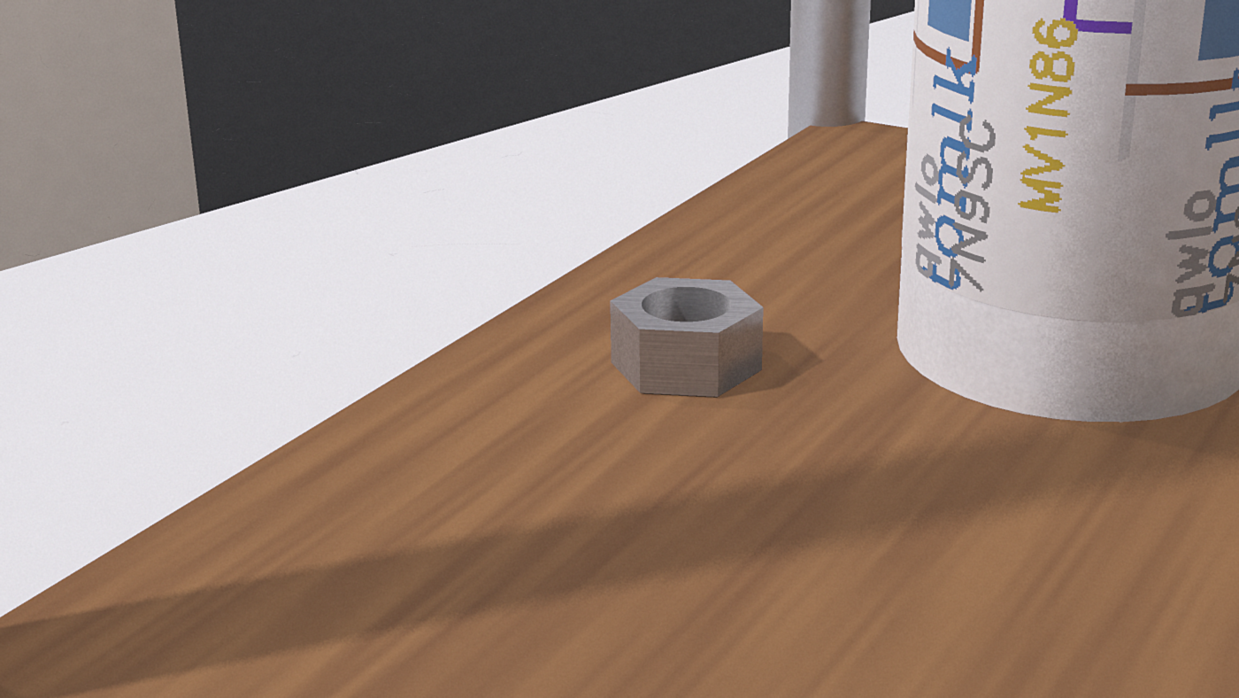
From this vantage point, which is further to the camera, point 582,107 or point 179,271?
point 582,107

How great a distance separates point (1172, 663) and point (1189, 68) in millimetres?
77

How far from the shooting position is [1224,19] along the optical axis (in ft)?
0.728

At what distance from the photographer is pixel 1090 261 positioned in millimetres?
234

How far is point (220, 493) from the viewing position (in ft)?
0.750

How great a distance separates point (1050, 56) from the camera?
226 millimetres

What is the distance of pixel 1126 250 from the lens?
0.233m

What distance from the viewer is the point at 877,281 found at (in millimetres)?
291

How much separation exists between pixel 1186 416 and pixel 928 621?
0.066m

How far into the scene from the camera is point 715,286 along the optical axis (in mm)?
263

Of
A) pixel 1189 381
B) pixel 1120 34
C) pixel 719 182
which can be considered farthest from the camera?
pixel 719 182

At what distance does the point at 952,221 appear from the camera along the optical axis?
0.800 ft

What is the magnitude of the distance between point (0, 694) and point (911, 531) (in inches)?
4.19

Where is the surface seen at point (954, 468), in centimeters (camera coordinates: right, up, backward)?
(4.4, -1.6, -23.2)

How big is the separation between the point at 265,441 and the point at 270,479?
0.147ft

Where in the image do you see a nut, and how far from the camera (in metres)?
(686, 345), 0.249 metres

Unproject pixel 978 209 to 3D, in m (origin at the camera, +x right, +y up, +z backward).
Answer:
(0.048, 0.019, -0.240)

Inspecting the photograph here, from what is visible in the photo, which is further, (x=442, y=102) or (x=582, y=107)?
(x=442, y=102)
